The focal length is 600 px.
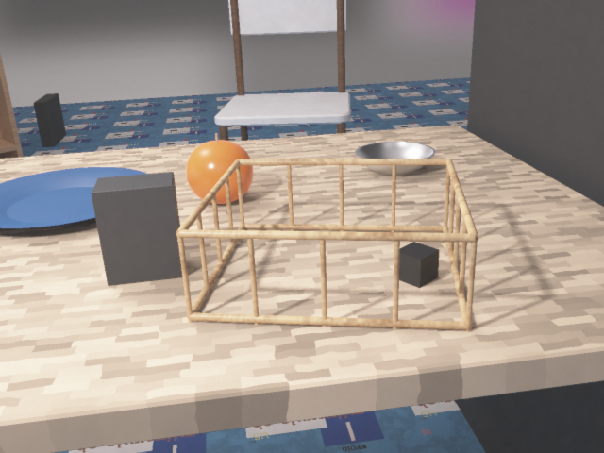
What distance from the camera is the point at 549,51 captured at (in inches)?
31.97

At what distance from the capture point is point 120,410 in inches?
15.38

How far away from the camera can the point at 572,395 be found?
83.5 centimetres

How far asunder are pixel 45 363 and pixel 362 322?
236 mm

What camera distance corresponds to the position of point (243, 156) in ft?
2.362

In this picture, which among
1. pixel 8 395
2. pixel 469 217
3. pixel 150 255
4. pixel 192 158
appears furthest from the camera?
pixel 192 158

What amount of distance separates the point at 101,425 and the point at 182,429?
0.171 ft

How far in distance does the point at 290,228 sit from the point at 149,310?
0.654 feet

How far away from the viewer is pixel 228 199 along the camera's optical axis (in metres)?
0.599

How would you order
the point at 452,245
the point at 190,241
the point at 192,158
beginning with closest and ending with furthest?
the point at 452,245, the point at 190,241, the point at 192,158

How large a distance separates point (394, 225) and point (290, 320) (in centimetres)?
21.1

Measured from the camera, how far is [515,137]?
0.927m

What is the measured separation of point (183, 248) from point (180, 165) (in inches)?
18.63

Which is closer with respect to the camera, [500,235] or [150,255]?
[150,255]

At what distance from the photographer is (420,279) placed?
52.1 cm

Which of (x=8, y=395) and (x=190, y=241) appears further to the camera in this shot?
(x=190, y=241)

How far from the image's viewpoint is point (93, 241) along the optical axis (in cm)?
65.2

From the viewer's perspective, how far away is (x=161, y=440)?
4.026 ft

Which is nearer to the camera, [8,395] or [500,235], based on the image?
[8,395]

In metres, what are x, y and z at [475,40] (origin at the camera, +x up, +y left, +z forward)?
(0.320, -0.297, 1.039)

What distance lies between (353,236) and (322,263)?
33 millimetres

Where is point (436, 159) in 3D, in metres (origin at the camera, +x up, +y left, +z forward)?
(0.067, -0.135, 0.606)

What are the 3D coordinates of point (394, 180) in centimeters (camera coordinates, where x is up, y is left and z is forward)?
(4.7, -9.4, 61.9)
